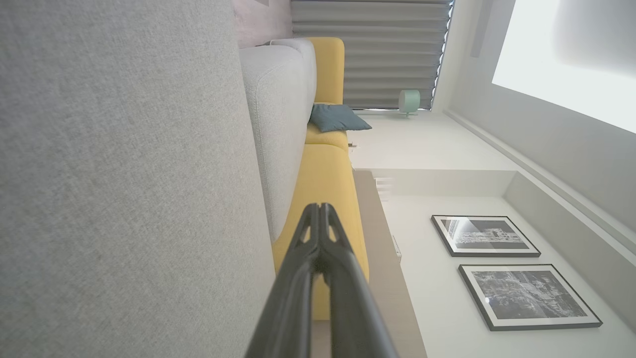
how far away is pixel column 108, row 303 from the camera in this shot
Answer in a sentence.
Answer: That's 0.5 ft.
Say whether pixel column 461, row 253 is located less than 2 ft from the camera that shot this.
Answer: no
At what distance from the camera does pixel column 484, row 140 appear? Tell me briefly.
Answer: Approximately 8.9 ft.
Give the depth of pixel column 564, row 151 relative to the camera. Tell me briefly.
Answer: Somewhere near 6.2 ft.
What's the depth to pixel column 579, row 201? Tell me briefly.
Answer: Close to 5.3 ft.
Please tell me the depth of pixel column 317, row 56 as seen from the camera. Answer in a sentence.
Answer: Pixel column 317, row 56 sits about 8.7 ft away.
